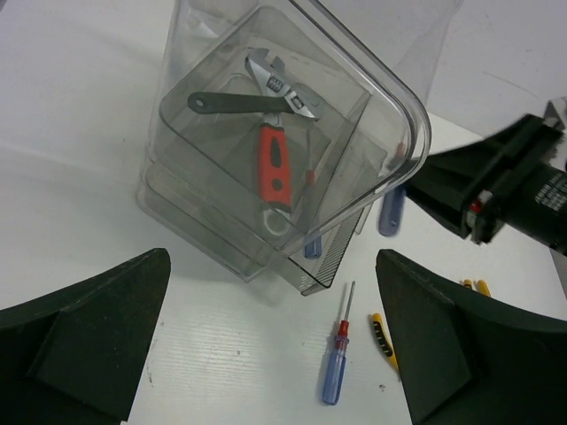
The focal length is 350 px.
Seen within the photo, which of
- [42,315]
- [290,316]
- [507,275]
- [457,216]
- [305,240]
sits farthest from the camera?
[507,275]

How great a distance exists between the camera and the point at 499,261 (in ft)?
2.207

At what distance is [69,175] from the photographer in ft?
1.290

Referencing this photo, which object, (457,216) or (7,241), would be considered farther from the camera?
(7,241)

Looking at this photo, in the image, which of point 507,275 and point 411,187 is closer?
point 411,187

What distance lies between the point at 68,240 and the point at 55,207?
41mm

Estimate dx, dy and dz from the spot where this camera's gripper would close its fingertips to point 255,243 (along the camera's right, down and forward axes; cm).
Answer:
(-2.6, 1.1, 22.1)

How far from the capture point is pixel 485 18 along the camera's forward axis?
58.7 cm

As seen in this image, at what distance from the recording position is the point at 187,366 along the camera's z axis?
1.209 feet

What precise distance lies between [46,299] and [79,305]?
0.012 m

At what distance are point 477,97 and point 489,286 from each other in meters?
0.402

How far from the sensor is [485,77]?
0.693 meters

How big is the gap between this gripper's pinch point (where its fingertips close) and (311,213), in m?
0.183

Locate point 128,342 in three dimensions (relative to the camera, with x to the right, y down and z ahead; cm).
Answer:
(-5.1, 4.1, 11.2)

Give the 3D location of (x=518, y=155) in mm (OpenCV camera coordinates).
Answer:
(180, -48, 265)

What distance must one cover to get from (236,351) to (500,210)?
0.305m

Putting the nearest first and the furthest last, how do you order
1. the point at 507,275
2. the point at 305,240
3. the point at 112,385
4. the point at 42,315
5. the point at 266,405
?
the point at 42,315
the point at 112,385
the point at 305,240
the point at 266,405
the point at 507,275

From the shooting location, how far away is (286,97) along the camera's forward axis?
42.8cm

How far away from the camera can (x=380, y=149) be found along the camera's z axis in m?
0.222

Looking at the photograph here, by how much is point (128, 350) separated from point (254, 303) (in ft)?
1.059

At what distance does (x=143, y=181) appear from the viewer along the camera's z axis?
1.232ft

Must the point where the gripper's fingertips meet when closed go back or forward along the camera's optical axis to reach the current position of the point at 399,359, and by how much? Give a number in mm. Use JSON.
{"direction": "back", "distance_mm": 27}

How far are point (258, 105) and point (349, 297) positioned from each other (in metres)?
0.287

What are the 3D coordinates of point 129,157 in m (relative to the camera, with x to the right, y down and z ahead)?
(-0.196, -0.076, 0.433)

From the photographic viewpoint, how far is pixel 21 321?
0.072 m

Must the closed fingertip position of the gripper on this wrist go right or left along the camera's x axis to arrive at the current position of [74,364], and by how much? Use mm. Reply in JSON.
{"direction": "left", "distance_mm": 46}

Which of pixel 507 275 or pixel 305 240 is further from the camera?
pixel 507 275
